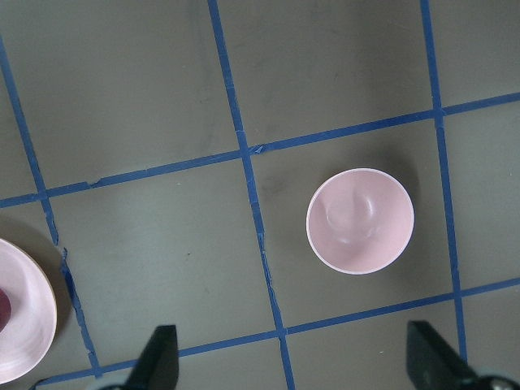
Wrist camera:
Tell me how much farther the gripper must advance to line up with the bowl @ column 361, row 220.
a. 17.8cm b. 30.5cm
b
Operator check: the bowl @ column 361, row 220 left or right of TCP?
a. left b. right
b
